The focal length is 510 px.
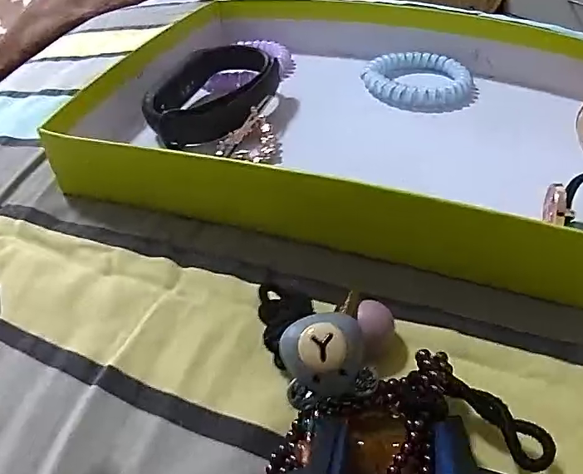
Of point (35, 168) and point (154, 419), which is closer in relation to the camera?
point (154, 419)

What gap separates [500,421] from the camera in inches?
4.52

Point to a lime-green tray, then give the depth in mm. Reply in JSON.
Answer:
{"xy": [390, 225], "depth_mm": 150}

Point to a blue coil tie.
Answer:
[417,78]

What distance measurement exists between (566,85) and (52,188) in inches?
10.11

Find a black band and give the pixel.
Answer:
(212, 87)

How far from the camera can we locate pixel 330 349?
0.376 ft

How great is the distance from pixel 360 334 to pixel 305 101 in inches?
5.88

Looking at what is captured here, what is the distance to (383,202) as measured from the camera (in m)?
0.144

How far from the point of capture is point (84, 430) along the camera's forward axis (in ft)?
0.439

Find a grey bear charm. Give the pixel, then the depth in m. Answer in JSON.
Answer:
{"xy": [328, 362], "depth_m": 0.114}

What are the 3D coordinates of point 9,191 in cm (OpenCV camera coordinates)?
(-14.3, -2.7, 22.9)

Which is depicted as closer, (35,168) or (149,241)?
(149,241)

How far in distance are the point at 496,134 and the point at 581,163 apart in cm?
3.9

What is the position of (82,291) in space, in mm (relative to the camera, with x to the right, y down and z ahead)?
(-76, 17, 174)

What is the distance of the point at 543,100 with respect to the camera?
0.229 metres

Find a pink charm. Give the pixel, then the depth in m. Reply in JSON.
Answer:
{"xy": [556, 204], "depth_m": 0.150}

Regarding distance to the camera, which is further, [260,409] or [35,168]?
[35,168]

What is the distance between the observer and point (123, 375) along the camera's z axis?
14.6 centimetres

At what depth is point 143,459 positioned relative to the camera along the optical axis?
0.126m

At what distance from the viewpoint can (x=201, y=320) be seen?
0.157m

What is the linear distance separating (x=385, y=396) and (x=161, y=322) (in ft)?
0.254
